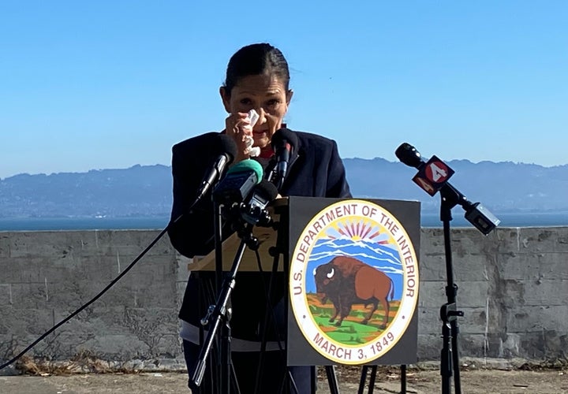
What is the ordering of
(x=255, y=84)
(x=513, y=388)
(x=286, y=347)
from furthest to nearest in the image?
1. (x=513, y=388)
2. (x=255, y=84)
3. (x=286, y=347)

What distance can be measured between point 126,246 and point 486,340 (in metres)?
3.25

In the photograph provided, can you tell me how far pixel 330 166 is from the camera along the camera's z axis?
3336 mm

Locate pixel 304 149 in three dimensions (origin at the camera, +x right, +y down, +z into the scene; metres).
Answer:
(0.08, -0.18, 3.26)

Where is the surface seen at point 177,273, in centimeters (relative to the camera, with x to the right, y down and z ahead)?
(-92, 66, 750)

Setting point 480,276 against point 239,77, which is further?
point 480,276

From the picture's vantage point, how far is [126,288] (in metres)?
7.47

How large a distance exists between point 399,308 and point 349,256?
0.77 feet

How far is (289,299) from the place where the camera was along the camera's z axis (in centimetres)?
252

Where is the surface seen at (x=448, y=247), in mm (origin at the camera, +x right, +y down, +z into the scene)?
(583, 178, 3084)

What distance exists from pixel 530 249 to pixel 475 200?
482cm

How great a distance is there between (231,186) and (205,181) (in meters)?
0.21

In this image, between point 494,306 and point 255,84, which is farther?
point 494,306

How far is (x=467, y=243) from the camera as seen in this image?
305 inches

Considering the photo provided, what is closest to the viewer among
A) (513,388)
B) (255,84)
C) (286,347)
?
(286,347)

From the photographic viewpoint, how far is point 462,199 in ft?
10.1

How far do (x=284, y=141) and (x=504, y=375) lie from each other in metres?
5.29

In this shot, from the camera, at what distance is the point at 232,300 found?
3094 mm

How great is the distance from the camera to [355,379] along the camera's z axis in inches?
289

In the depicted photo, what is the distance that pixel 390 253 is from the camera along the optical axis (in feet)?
8.66

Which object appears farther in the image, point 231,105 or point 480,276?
point 480,276

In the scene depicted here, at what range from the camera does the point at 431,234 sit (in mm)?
7695

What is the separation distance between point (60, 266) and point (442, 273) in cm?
333
